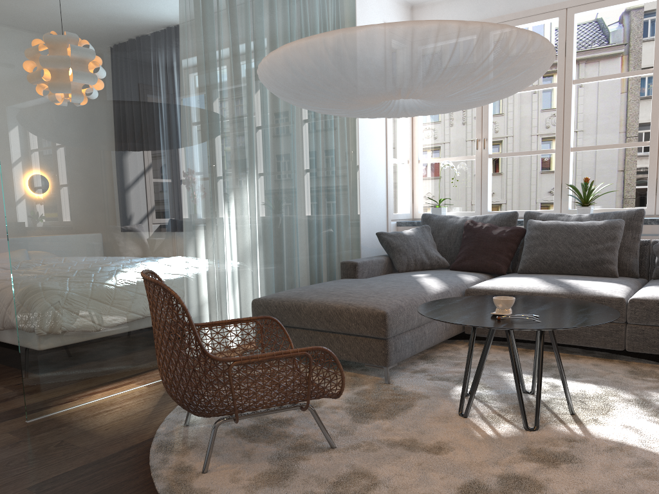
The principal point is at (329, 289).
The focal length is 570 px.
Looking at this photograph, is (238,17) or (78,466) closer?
(78,466)

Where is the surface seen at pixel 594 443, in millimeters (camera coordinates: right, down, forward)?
(1021, 591, 2188)

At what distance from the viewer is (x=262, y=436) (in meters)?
2.36

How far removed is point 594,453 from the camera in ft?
6.91

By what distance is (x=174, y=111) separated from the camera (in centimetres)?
319

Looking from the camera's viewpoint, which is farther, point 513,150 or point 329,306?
point 513,150

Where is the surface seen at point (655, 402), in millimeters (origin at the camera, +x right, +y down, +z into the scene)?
(1498, 521, 2616)

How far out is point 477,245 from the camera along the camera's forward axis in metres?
4.33

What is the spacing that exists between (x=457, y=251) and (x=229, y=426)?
2.69 m

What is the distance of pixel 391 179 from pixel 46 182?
3.21 meters

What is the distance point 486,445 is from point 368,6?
389 centimetres

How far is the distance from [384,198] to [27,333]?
3290mm

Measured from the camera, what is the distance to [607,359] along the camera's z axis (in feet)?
11.1

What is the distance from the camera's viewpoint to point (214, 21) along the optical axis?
3387 millimetres

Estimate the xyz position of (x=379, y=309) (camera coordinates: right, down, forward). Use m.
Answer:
(0.26, 0.11, 3.00)

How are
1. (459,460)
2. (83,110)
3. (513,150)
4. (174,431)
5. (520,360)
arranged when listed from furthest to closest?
(513,150) > (520,360) > (83,110) > (174,431) > (459,460)

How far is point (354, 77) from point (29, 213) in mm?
1578

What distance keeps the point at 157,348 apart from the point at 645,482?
5.77ft

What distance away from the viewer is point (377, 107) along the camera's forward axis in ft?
9.90

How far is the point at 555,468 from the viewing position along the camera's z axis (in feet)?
6.55

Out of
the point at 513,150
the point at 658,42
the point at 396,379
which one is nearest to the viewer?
the point at 396,379

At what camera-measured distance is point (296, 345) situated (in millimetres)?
3347

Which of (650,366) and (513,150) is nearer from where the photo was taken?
(650,366)
